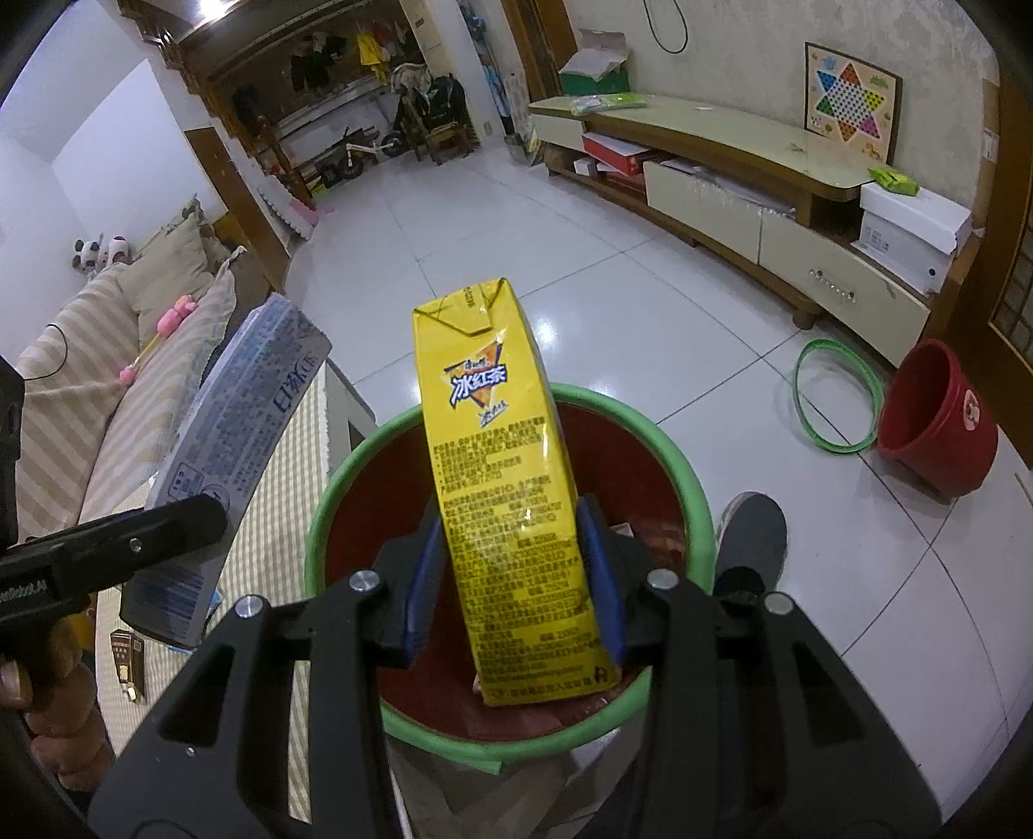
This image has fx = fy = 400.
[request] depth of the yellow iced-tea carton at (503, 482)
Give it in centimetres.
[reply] 10.7 centimetres.
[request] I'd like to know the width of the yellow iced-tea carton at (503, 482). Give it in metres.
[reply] 0.038 metres.
